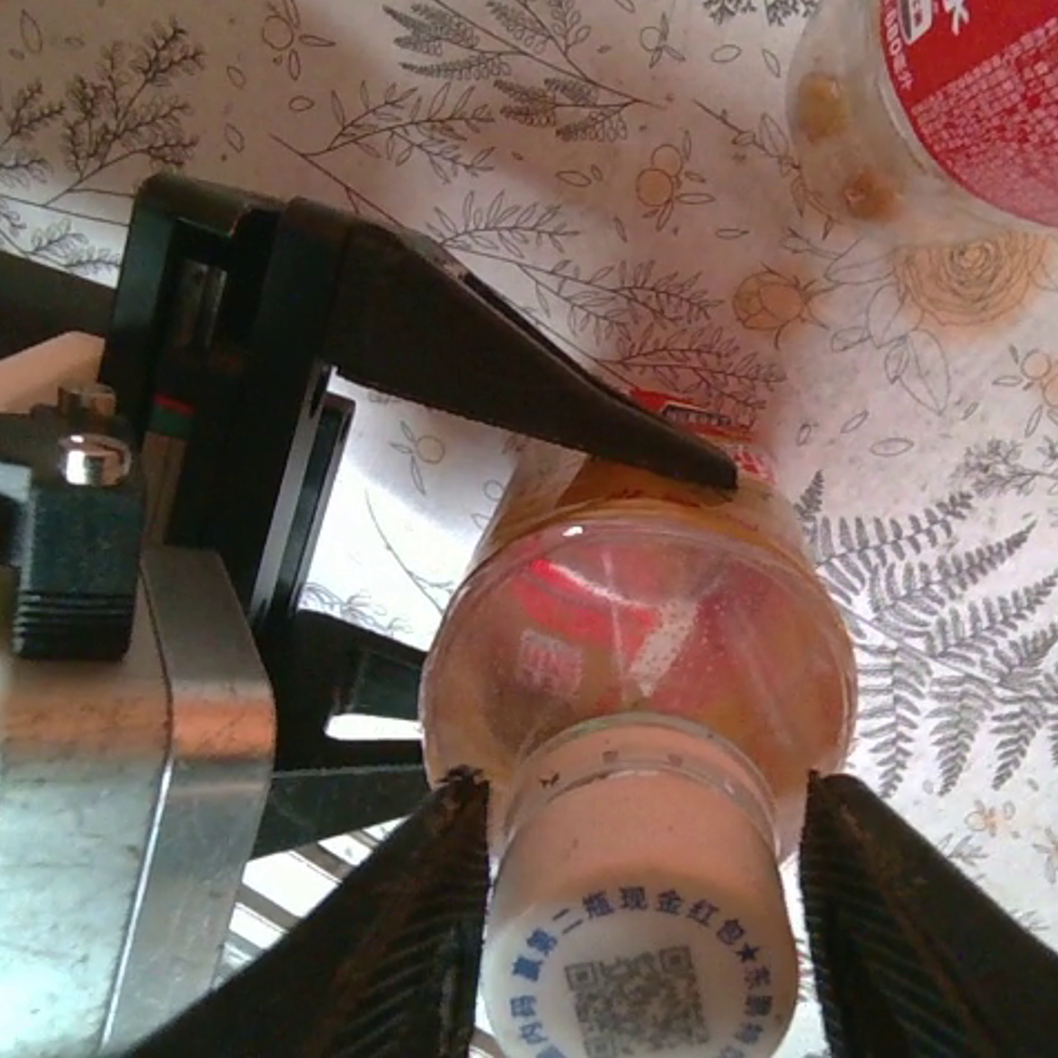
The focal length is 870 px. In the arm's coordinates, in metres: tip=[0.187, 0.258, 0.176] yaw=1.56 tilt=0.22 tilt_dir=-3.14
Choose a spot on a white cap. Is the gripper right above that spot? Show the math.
White cap: pixel (630, 925)
Spot straight below the gripper: (648, 822)
Offset right in the picture ~ -0.002 m
Offset up in the picture ~ 0.000 m
Picture right, in the arm's axes = (cos(yaw), sin(yaw)) = (cos(1.56), sin(1.56)) = (0.011, 1.000)
Picture up, in the arm's axes = (-sin(yaw), cos(yaw)) = (-1.000, 0.011)
Move = offset right * picture right + offset up * picture up = -0.002 * (0.011, 1.000) + 0.000 * (-1.000, 0.011) = (0.000, -0.002) m
Goal = tip + move = (0.187, 0.258) + (0.000, -0.002) = (0.187, 0.256) m
Distance to move = sqrt(0.000**2 + (-0.002)**2) = 0.002 m
Lined up (within 0.02 m)? 0.002 < 0.02, so yes
